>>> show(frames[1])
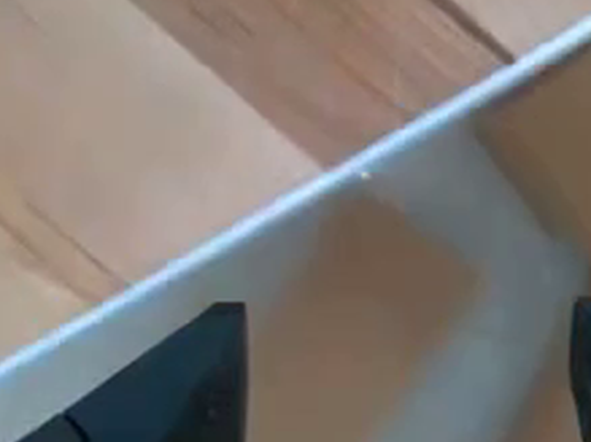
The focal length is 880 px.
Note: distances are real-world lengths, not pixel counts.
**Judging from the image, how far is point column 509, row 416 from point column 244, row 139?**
8.3 cm.

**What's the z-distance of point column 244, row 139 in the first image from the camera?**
18.3 cm.

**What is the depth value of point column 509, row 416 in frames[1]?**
19.0 cm.

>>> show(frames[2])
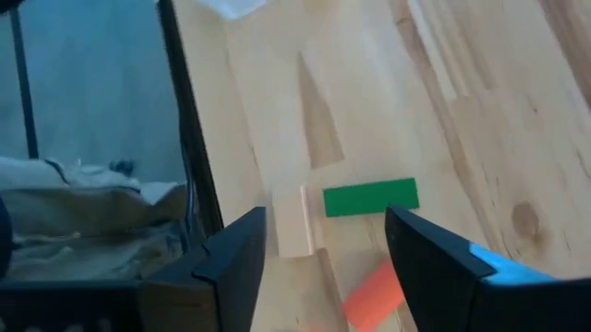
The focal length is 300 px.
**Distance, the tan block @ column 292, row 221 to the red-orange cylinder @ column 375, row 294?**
8.8 cm.

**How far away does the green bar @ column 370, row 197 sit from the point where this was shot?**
24.6 cm.

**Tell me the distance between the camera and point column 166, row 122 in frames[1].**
18.2 cm.

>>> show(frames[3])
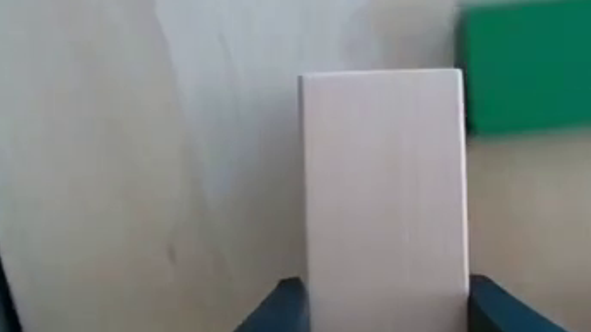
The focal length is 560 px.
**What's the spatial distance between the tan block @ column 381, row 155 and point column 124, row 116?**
5.8 cm.

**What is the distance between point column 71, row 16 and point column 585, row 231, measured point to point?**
11.6 cm.

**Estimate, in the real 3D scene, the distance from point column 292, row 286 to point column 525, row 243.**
4.8 cm.

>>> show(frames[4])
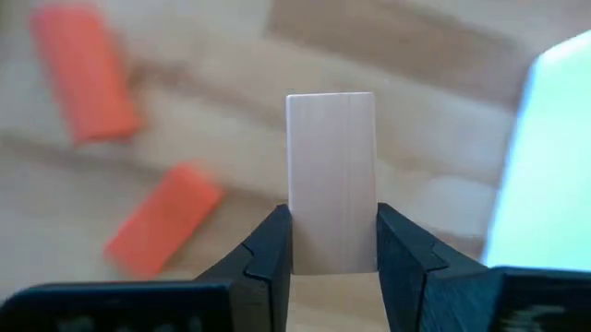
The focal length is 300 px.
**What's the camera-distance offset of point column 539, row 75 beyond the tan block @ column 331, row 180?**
10.1 cm.

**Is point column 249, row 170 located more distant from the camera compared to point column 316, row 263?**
Yes.

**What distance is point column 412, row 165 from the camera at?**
19.4 cm.

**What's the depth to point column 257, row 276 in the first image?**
18.6 cm.

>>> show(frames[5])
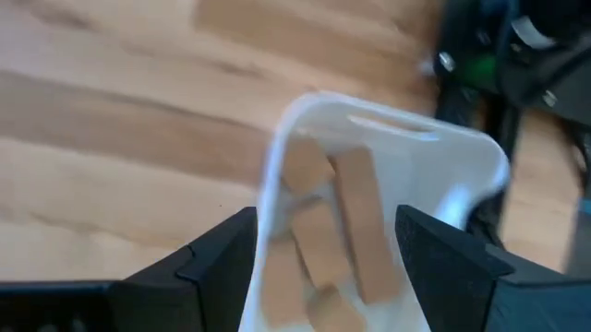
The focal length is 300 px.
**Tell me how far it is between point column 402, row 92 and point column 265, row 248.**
16.9 cm.

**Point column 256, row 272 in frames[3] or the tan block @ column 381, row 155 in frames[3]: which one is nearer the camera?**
The tan block @ column 381, row 155 in frames[3].

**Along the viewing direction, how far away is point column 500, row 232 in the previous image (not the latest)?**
20.0 cm.

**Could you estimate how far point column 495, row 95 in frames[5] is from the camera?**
24.6 cm.

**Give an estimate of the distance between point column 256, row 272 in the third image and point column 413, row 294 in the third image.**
3.8 cm.

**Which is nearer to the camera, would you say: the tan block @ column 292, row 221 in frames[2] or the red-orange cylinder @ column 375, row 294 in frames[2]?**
The red-orange cylinder.

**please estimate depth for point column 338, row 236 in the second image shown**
26.4 cm.

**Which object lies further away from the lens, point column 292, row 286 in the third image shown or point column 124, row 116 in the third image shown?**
Point column 124, row 116 in the third image shown.

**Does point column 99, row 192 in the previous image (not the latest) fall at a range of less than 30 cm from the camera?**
Yes.

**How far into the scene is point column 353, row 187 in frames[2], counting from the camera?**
25.1 cm.

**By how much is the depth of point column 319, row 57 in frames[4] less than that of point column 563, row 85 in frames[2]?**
4.6 cm.

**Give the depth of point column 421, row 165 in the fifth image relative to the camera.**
24.7 cm.

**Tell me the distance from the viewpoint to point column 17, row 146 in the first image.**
18.2 cm.

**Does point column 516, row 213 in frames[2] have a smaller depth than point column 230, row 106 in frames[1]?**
No.

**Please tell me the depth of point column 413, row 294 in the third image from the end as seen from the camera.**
9.3 cm.

